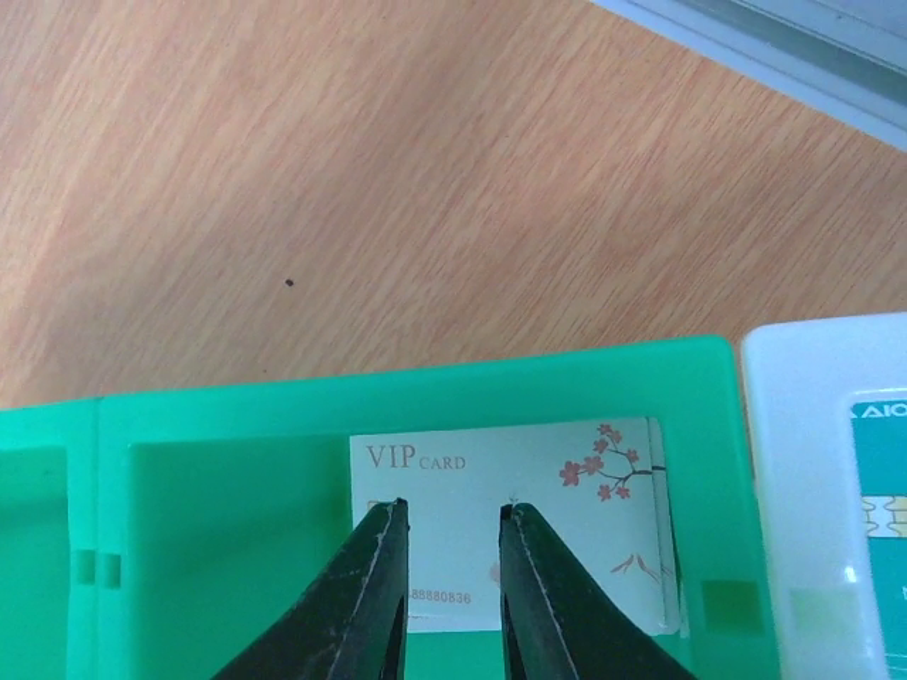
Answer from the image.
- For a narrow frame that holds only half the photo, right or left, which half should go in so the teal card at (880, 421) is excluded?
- Left
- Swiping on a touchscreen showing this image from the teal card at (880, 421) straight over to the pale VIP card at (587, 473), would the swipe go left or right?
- Left
